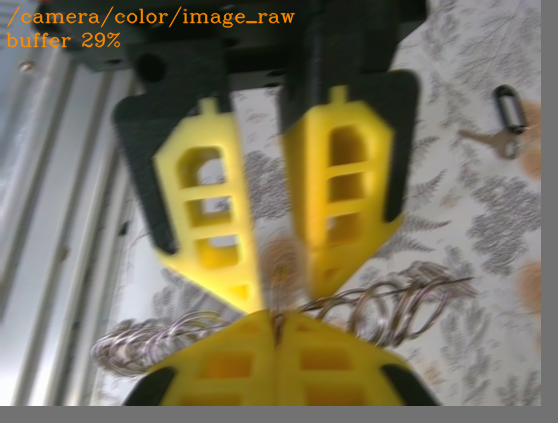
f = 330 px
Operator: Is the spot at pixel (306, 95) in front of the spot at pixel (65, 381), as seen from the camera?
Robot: Yep.
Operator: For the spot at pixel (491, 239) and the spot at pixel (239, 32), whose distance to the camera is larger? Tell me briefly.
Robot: The spot at pixel (491, 239) is farther.
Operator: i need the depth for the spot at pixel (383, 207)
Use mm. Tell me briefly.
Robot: The spot at pixel (383, 207) sits about 92 millimetres away.
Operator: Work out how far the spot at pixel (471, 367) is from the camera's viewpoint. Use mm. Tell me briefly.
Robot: 226 millimetres.
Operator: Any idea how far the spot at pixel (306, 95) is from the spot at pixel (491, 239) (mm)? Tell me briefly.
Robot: Roughly 243 millimetres.
